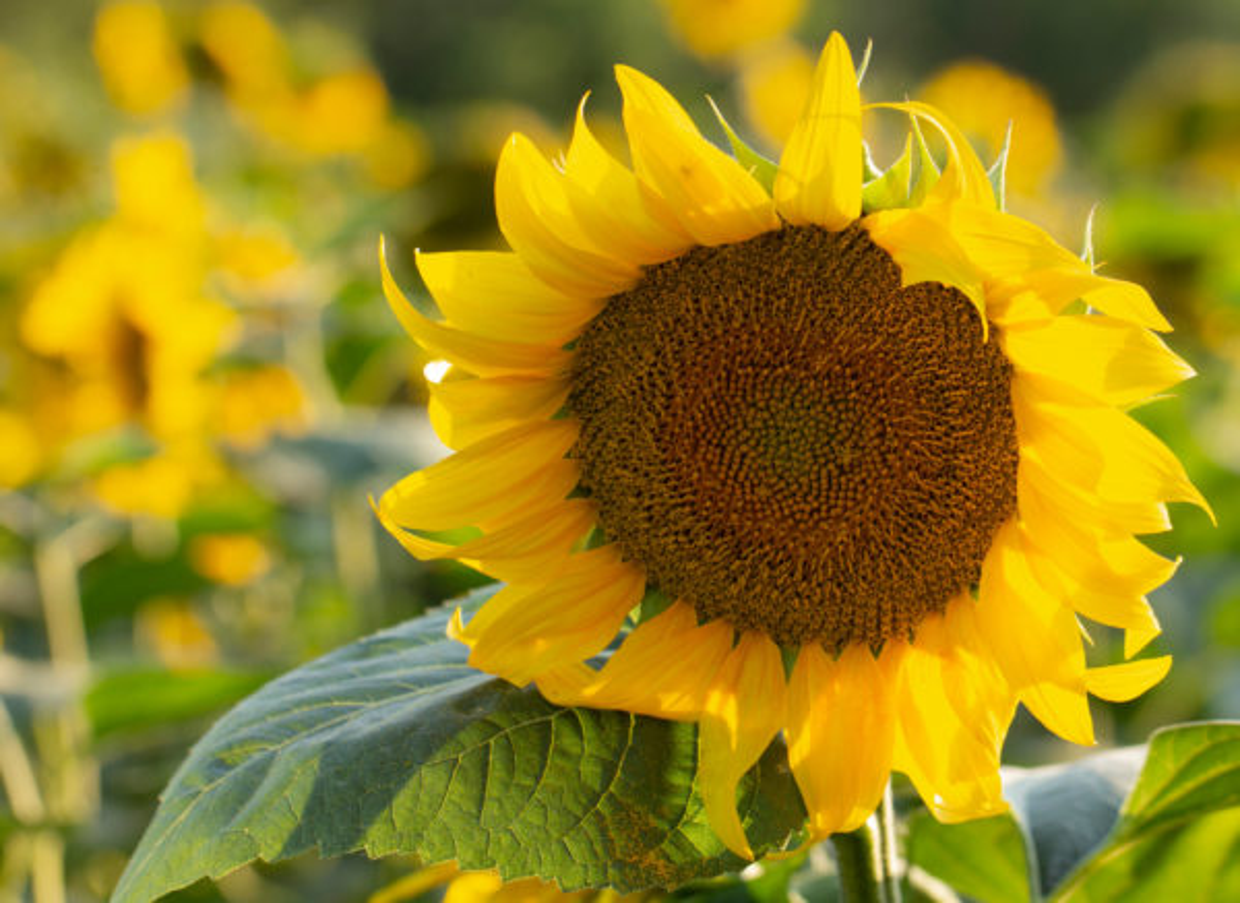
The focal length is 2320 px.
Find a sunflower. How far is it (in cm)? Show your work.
Position in the image: (794, 451)
Opposite edges: (385, 265), (1166, 662)
Apparent span = sqrt((1166 - 385)^2 + (662 - 265)^2) = 876 px
Real span ≈ 26.0 cm
Distance from the camera = focal length * real span / apparent span = 2320 * 26.0 / 876 = 68.9 cm
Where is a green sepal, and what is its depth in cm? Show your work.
Position in the image: (749, 153)
Opposite edges: (707, 98), (773, 191)
Apparent span = sqrt((773 - 707)^2 + (191 - 98)^2) = 114 px
Real span ≈ 3.3 cm
Distance from the camera = focal length * real span / apparent span = 2320 * 3.3 / 114 = 67.2 cm
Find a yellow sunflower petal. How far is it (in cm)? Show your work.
Position in the image: (738, 730)
Opposite edges: (720, 837), (757, 633)
Apparent span = sqrt((757 - 720)^2 + (837 - 633)^2) = 207 px
Real span ≈ 6.2 cm
Distance from the camera = focal length * real span / apparent span = 2320 * 6.2 / 207 = 69.5 cm
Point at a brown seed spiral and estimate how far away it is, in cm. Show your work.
Position in the image: (796, 434)
Opposite edges: (577, 344), (999, 521)
Apparent span = sqrt((999 - 577)^2 + (521 - 344)^2) = 458 px
Real span ≈ 13.6 cm
Distance from the camera = focal length * real span / apparent span = 2320 * 13.6 / 458 = 68.9 cm
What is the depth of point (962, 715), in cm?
68.3
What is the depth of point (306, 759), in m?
0.673
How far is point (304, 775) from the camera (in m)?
0.668
